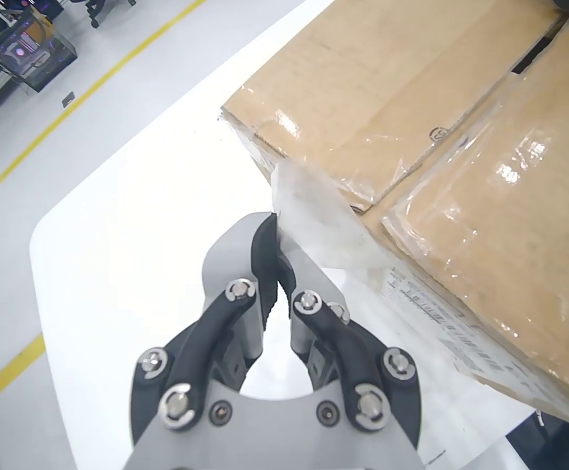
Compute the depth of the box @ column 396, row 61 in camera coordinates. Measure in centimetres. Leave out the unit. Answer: 13.7
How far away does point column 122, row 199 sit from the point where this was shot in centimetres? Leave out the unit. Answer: 39.1
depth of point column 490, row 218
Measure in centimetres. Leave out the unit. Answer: 9.6
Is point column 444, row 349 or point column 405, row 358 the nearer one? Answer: point column 405, row 358
